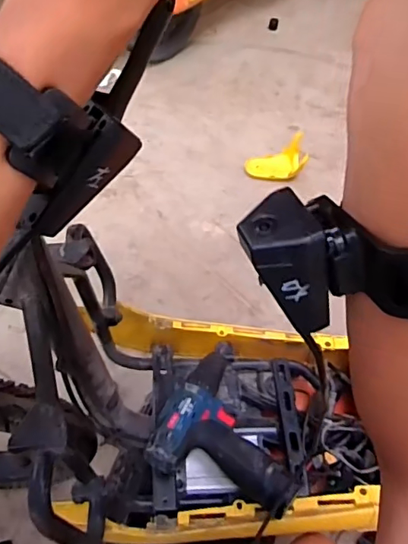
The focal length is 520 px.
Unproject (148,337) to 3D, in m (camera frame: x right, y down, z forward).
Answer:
(-0.090, 0.106, 0.830)

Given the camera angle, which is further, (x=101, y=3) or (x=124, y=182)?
(x=124, y=182)

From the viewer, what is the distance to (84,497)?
548 millimetres

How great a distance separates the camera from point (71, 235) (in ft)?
2.018

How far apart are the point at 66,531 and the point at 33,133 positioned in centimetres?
39.2

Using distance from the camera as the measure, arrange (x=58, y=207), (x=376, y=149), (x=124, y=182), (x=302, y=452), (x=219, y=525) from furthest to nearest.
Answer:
(x=124, y=182), (x=302, y=452), (x=219, y=525), (x=58, y=207), (x=376, y=149)

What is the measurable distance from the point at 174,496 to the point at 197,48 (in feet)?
5.139

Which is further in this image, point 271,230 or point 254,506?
point 254,506

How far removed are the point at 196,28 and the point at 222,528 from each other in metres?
1.662

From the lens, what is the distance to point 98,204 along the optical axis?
1.290 meters

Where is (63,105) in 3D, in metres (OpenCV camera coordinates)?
(-0.057, -0.067, 0.206)

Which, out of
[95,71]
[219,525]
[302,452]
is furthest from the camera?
[302,452]

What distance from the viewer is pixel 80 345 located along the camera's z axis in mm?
519

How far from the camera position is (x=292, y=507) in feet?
2.075

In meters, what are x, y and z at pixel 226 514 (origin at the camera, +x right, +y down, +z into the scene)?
(0.027, 0.292, 0.622)

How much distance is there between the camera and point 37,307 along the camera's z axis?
44.3cm

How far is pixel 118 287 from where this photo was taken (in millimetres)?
1194

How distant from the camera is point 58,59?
20.4 centimetres

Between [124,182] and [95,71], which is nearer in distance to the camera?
[95,71]

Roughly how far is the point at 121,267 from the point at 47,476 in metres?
0.806

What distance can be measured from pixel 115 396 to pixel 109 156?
420mm

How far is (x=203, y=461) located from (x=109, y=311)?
0.228 metres

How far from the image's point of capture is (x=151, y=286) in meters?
1.213
